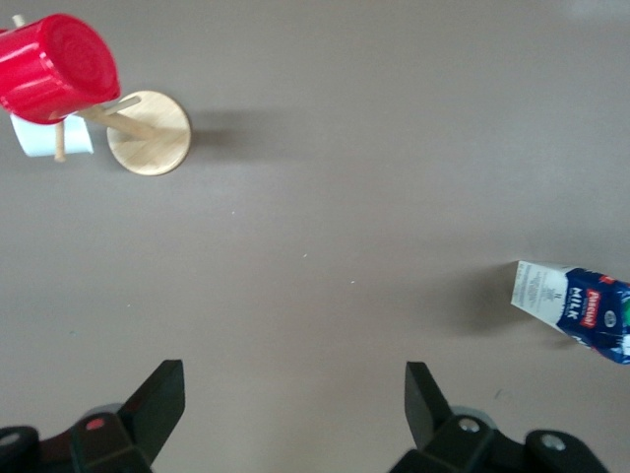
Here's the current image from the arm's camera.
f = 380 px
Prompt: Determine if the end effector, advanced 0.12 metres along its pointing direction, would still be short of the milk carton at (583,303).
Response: yes

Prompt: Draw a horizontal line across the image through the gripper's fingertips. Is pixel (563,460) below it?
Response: Yes.

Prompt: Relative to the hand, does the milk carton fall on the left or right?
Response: Right, judging by the image.

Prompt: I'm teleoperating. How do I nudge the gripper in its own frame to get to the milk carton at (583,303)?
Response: It's 0.330 metres right, 0.039 metres down and 0.291 metres forward.

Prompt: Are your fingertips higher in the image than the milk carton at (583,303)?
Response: No.

